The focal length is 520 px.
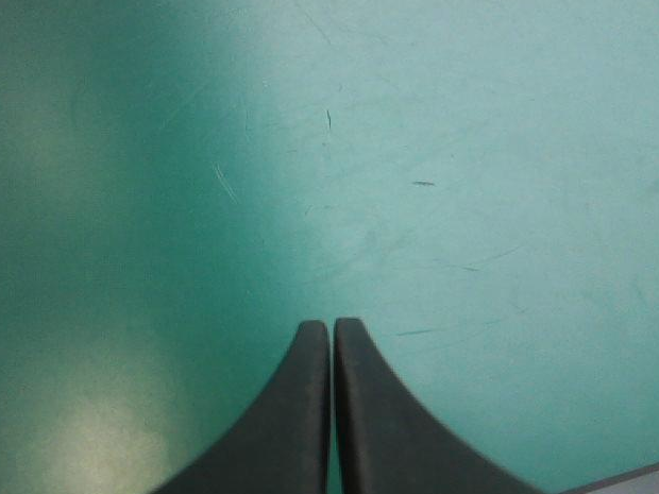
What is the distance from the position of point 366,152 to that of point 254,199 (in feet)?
0.173

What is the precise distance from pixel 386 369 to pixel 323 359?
0.46 inches

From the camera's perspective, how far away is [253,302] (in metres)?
0.215

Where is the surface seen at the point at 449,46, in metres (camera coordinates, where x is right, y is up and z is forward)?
(0.055, 0.093, 0.239)

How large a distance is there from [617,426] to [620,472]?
1.6 cm

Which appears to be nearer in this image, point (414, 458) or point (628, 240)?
point (414, 458)

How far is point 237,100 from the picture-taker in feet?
0.766

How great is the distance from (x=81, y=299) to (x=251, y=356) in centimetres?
7.3

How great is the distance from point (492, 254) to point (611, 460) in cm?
8.6

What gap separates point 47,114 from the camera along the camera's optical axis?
0.232m

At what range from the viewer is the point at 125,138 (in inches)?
9.08

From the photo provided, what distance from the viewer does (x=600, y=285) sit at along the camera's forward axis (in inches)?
8.48

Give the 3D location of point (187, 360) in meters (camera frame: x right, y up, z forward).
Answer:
(-0.056, -0.045, 0.210)

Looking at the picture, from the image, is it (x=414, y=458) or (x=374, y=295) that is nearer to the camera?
(x=414, y=458)

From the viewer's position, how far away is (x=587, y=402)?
206 millimetres

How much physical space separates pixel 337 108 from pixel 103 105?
0.105m

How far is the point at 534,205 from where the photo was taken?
22.3 cm

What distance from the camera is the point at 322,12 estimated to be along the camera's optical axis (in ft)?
0.798

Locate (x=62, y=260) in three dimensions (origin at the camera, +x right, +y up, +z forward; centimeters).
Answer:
(-11.0, -0.6, 21.9)

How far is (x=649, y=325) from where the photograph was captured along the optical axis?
0.696 ft

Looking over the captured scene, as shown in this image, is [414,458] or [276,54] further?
[276,54]
